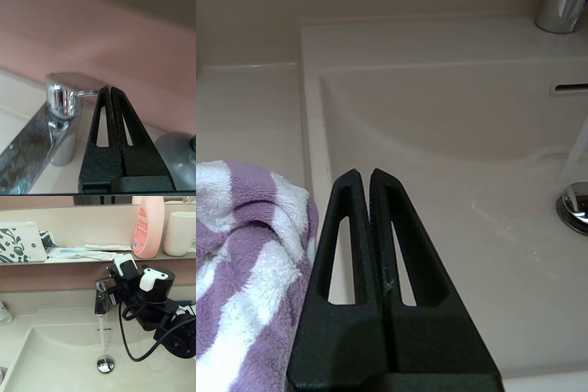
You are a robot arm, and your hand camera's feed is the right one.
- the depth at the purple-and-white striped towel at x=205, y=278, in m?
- Approx. 0.223 m
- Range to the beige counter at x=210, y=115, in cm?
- Approx. 43.0 cm
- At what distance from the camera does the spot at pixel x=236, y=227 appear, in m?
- Approx. 0.242 m
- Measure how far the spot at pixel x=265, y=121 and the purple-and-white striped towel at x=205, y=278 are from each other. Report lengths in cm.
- Approx. 24.5 cm
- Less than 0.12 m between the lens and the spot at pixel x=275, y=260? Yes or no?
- No
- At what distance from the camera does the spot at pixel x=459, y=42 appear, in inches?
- Approx. 18.7 in
